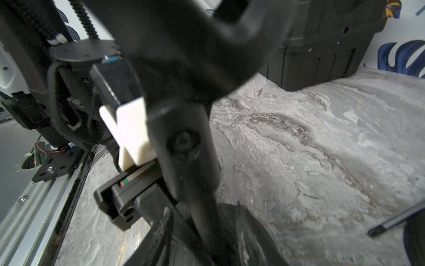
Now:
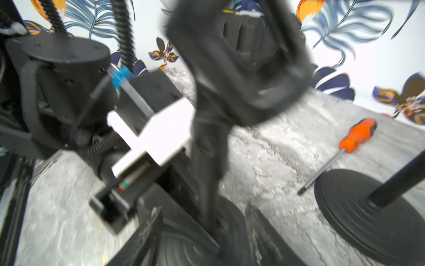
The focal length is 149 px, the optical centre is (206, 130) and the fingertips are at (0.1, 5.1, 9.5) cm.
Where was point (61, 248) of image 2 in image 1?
[96, 228]
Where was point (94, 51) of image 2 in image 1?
[110, 49]
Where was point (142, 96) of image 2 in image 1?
[109, 85]
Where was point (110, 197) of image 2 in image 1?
[112, 192]
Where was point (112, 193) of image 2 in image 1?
[112, 188]
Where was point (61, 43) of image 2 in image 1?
[88, 46]
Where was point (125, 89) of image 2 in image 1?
[94, 78]
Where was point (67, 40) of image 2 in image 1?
[93, 43]
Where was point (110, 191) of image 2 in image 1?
[111, 188]
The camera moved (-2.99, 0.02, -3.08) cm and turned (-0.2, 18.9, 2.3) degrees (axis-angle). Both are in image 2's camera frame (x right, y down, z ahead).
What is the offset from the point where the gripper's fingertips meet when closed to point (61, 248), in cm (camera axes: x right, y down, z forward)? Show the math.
In image 1: (96, 228)
Lens distortion: small
Corrected for the turn = (96, 228) rotated by (0.2, -18.9, -2.3) degrees = (-2, 274)
Parallax in x = -2 − 61 = -63 px
Pixels from centre = -2 − 206 = -208 px
Depth = (focal length × move right − pixels from centre × move ahead) / parallax = (149 × (-2.99) − (-208) × (-3.08)) / (-63) = (-445.51 − 640.64) / (-63) = -1086.15 / (-63) = 17.2 cm
Right of the camera ≈ -16.7 cm
Down from the camera ≈ 12.7 cm
Offset = (right, down, depth) − fingertips = (-16.7, 12.7, 17.2) − (0.1, 5.1, 9.5) = (-16.8, 7.6, 7.7) cm
Between the fingers? no
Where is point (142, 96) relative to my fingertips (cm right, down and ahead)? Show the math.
In image 1: (109, 85)
Lens distortion: small
Corrected for the turn = (109, 85) rotated by (0.2, -18.9, -2.3) degrees = (12, 75)
Parallax in x = 12 − 142 = -130 px
Pixels from centre = 12 − 206 = -194 px
Depth = (focal length × move right − pixels from centre × move ahead) / parallax = (149 × (-2.99) − (-194) × (-3.08)) / (-130) = (-445.51 − 597.52) / (-130) = -1043.03 / (-130) = 8.0 cm
Right of the camera = (x − centre x) × depth / focal length = (142 − 206) × 8.0 / 149 = -3.4 cm
Down from the camera = (y − centre y) × depth / focal length = (96 − 130) × 8.0 / 149 = -1.8 cm
Offset = (right, down, depth) − fingertips = (-3.4, -1.8, 8.0) − (0.1, 5.1, 9.5) = (-3.5, -6.9, -1.5) cm
Between the fingers? no
